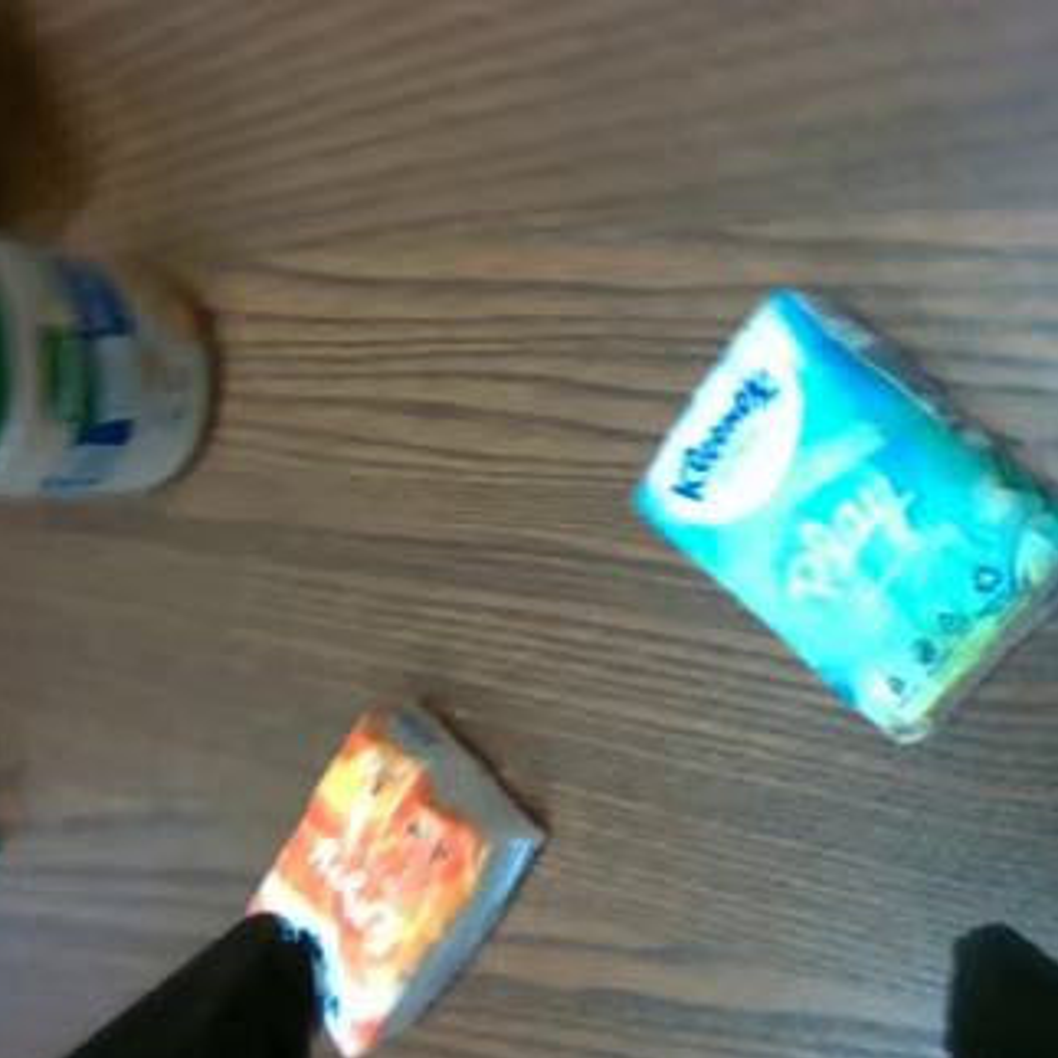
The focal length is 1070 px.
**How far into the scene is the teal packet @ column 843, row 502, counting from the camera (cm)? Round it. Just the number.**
19

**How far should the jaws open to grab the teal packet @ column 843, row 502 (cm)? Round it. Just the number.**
5

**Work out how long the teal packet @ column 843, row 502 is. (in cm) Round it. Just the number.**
7

